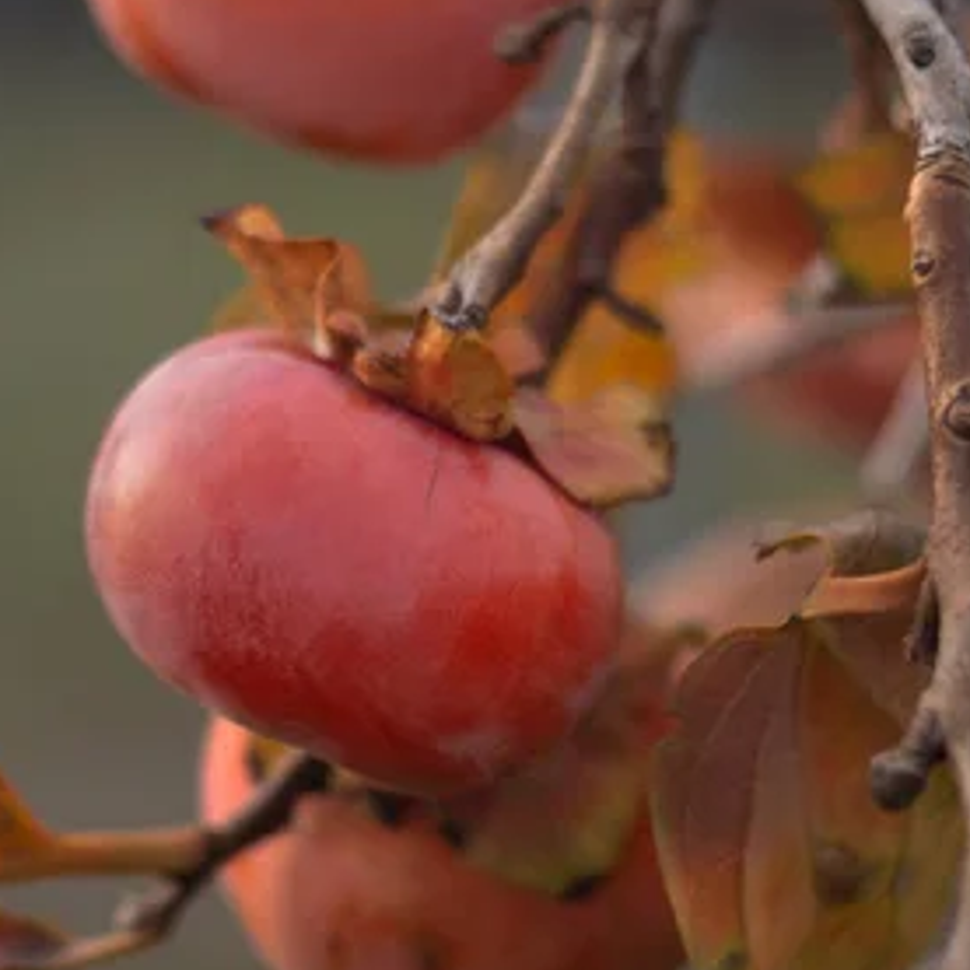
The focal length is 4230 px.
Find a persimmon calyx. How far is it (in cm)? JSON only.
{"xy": [446, 365], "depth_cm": 53.2}
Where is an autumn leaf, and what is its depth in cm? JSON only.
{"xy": [803, 803], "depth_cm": 54.5}
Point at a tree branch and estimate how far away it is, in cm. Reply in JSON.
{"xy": [961, 449], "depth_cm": 46.6}
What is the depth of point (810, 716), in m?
0.540
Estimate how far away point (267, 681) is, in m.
0.524
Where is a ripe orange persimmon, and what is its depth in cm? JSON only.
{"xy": [348, 569], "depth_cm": 52.1}
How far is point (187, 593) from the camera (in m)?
0.525
